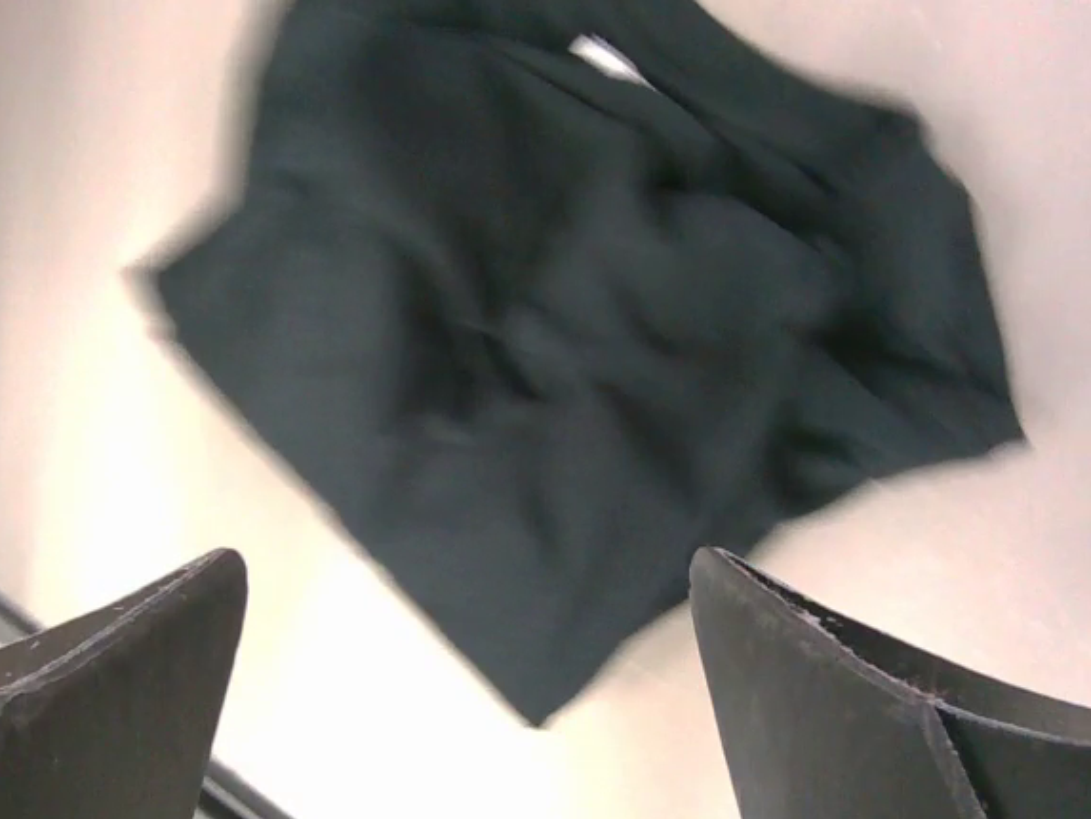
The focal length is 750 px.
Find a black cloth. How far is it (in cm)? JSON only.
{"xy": [575, 324], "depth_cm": 24.2}
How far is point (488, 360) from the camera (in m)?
0.257
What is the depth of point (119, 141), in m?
0.365
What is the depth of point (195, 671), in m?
0.121
